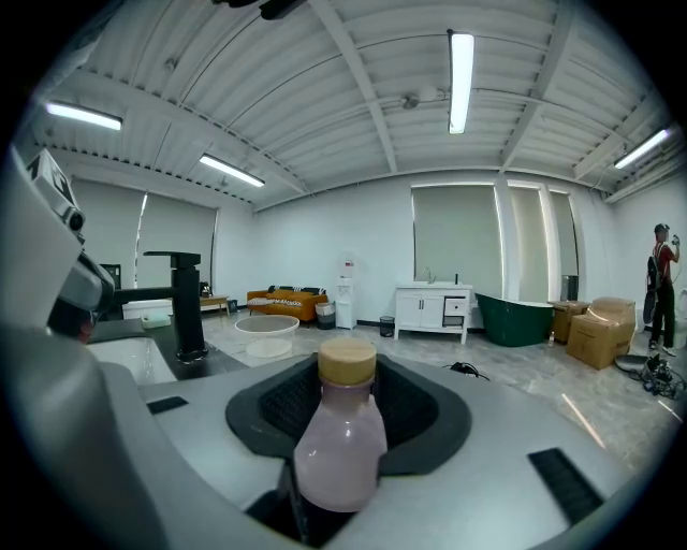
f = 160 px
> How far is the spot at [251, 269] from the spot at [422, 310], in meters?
4.26
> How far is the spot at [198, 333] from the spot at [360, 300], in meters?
2.85
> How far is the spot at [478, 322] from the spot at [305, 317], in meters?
2.90
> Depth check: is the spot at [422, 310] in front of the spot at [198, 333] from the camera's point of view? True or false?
false
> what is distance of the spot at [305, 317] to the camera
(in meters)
2.75
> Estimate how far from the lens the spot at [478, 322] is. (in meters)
2.11
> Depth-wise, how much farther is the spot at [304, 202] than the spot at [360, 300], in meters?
0.50
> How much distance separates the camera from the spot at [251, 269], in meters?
4.15
